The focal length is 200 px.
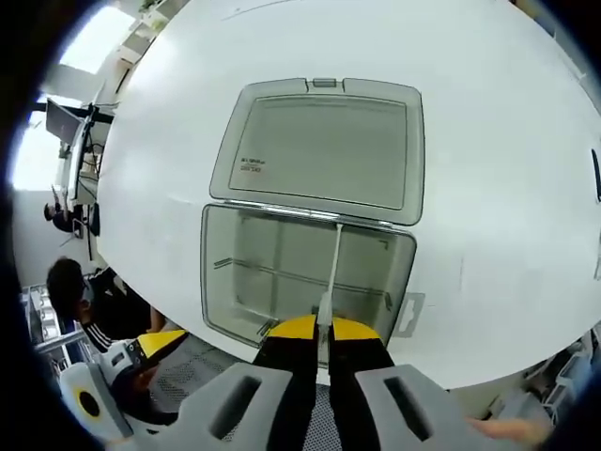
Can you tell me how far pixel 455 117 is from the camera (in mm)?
136

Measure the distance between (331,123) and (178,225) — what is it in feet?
0.705

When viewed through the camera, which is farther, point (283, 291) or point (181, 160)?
point (181, 160)

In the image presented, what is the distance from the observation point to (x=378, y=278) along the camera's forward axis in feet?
0.535

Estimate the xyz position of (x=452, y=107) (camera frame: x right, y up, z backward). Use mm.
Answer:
(137, 121, -136)

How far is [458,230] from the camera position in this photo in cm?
14.5

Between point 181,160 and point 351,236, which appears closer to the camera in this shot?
point 351,236

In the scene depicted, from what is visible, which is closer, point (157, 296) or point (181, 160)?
point (181, 160)

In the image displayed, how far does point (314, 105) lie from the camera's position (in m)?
0.148

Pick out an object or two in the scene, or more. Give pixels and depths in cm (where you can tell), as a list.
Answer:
- crosswise strip (272, 272): 18.3 cm
- thin pale divider (333, 269): 16.9 cm
- clear plastic box (221, 272)

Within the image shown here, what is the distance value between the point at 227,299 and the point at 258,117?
18.3cm

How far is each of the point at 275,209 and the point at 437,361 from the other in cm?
23.3

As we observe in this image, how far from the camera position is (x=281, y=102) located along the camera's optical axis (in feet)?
0.496

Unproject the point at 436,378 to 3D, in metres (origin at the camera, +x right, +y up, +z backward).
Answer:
(0.145, -0.181, -0.153)

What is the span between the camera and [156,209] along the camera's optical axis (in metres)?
0.221

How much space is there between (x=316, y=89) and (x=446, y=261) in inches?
7.51

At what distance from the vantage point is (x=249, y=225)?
0.186m

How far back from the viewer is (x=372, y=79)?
152mm
